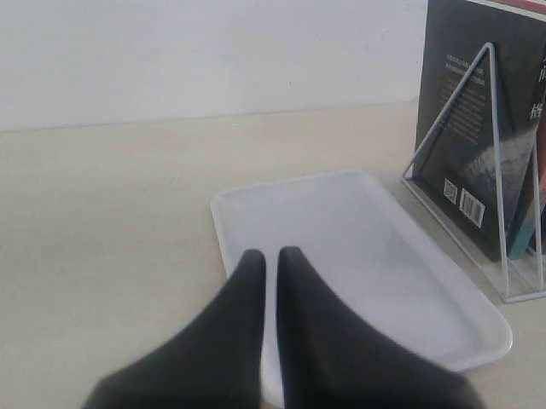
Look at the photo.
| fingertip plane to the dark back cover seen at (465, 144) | 26.6 cm |
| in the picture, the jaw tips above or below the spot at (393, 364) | Above |
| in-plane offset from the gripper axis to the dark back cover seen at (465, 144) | Right 17.2 cm; down 2.7 cm |
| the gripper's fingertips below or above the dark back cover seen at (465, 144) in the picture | Below |
